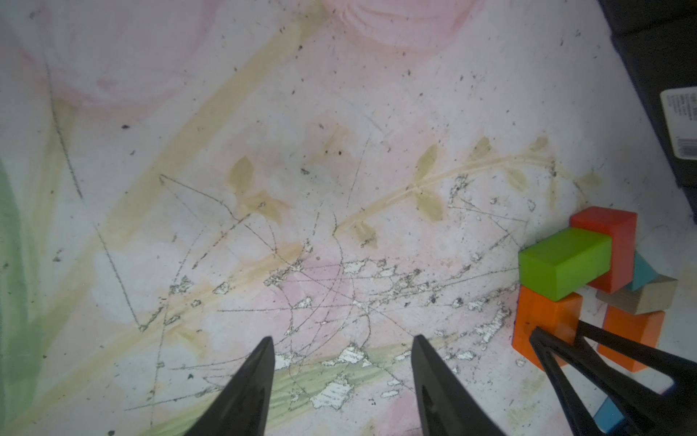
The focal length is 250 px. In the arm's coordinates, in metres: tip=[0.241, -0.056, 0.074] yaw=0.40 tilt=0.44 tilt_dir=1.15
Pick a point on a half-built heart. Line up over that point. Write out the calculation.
Half-built heart: pixel (615, 249)
Going straight down, the gripper lands at: (312, 281)
Error right in the image ≈ 0.234 m
Error up in the image ≈ 0.005 m
Image right, in the arm's axes = (cos(yaw), sin(yaw)) = (cos(0.40), sin(0.40)) = (0.921, 0.389)
Image up, in the arm's axes = (-sin(yaw), cos(yaw)) = (-0.389, 0.921)
Move = error right × image right + error up × image up = 0.234 × (0.921, 0.389) + 0.005 × (-0.389, 0.921) = (0.214, 0.096) m
Goal = tip + move = (0.241, -0.056) + (0.214, 0.096) = (0.455, 0.040) m
Length of the move = √(0.214² + 0.096²) = 0.235 m
Already lined up (within 0.02 m)? 0.235 ≥ 0.02, so no
